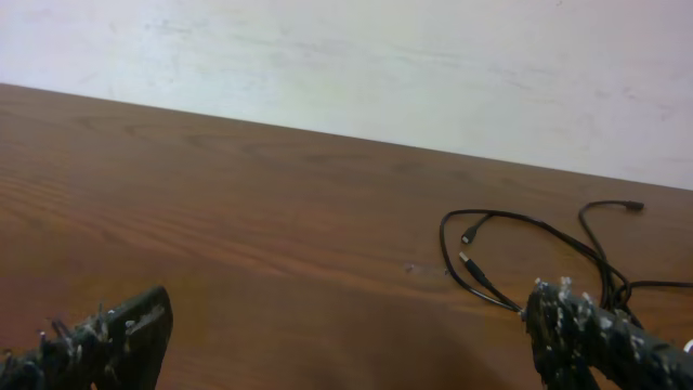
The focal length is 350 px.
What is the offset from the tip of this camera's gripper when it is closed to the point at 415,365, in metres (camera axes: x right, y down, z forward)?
(0.054, 0.094, 0.168)

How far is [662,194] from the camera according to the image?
1.771ft

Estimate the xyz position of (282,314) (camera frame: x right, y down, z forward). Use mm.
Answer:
(-51, 100, 290)

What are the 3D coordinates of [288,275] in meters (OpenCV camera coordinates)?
(-0.051, 0.076, 0.327)

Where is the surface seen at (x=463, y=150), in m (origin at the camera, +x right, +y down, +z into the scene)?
(0.203, -0.073, 0.590)

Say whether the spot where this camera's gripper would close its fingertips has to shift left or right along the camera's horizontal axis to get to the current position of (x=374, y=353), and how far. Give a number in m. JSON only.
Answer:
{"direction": "right", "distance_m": 0.024}

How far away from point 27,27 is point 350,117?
0.592 meters

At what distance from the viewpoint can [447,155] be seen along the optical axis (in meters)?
0.586

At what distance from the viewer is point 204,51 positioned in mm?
582

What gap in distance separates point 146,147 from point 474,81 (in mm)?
499

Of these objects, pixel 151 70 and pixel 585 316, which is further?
pixel 151 70

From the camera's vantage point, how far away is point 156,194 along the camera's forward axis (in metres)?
0.415

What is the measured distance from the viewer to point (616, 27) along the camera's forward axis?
46.9 cm

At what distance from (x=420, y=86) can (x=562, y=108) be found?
21.7cm

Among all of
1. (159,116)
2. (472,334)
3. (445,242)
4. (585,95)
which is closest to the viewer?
(472,334)

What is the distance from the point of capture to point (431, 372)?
260mm

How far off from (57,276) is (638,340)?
386 millimetres

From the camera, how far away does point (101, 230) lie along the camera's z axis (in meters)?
0.354

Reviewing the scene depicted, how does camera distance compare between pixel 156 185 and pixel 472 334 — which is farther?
pixel 156 185

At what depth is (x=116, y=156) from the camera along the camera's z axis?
480 millimetres

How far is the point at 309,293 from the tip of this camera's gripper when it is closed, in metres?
0.226

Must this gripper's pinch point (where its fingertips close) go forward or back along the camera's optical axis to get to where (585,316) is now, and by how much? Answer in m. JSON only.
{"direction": "back", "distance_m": 0.022}

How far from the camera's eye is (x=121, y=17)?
1.895 feet

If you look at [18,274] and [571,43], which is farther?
[571,43]

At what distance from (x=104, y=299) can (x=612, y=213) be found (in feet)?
1.962

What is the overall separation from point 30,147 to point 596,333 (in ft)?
2.086

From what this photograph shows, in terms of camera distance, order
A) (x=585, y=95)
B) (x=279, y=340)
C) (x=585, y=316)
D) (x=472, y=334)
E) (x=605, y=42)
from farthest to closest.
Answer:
(x=585, y=95) > (x=605, y=42) > (x=472, y=334) > (x=279, y=340) > (x=585, y=316)
